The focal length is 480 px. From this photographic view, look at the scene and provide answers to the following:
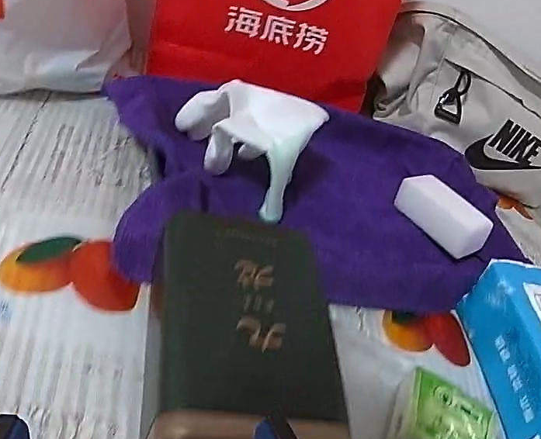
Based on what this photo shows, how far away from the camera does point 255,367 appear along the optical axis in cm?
17.7

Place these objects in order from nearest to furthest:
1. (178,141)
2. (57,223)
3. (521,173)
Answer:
(57,223)
(178,141)
(521,173)

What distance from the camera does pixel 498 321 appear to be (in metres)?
0.310

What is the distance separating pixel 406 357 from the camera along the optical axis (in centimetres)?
30.0

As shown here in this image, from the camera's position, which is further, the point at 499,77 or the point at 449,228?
the point at 499,77

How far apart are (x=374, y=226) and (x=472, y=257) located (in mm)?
103

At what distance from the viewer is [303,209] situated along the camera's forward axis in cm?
37.0

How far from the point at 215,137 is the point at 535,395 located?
10.93 inches

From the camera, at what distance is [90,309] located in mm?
239

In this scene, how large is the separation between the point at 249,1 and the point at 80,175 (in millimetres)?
229

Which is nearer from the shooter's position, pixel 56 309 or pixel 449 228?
pixel 56 309

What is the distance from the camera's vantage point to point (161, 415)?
0.153 m

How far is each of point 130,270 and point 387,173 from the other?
0.985ft

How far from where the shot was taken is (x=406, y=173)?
19.21 inches

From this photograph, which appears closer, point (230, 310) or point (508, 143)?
point (230, 310)

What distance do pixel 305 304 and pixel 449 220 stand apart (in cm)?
22.5

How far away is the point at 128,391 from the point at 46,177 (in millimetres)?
173

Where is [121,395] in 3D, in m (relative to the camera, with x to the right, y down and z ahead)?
(-0.070, 0.084, 0.210)

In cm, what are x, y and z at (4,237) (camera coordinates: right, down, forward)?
(-15.8, 0.7, 25.5)

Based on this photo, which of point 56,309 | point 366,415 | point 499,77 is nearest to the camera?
point 56,309

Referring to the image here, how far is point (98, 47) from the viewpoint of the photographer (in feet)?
1.251

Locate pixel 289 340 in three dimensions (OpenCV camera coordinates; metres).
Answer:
(0.009, 0.049, 0.193)

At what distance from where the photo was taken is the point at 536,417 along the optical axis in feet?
0.858
